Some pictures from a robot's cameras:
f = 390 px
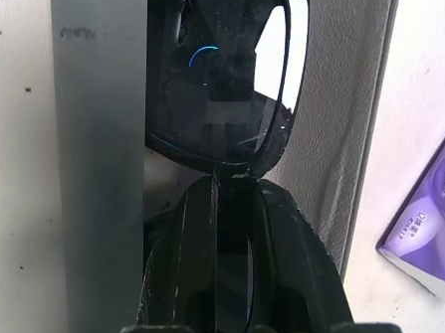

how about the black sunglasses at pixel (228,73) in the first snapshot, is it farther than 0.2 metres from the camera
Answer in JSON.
{"value": false}
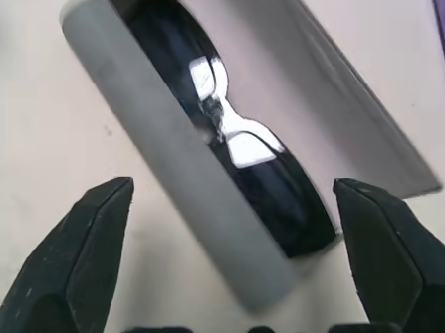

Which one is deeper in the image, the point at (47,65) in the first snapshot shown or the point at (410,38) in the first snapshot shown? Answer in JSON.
{"value": "point at (410,38) in the first snapshot shown"}
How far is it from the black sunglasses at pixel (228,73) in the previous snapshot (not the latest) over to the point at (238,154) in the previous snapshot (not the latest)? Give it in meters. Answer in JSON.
{"value_m": 0.023}
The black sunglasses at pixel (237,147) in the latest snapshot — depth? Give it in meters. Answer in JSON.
{"value_m": 0.170}
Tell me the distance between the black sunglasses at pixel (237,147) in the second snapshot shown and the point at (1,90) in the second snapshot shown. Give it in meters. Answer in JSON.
{"value_m": 0.110}
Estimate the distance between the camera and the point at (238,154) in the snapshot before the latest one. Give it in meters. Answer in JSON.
{"value_m": 0.114}
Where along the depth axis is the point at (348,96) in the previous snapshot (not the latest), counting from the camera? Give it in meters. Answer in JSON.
{"value_m": 0.123}
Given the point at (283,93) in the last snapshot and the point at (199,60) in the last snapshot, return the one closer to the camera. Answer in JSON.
{"value": "point at (199,60) in the last snapshot"}
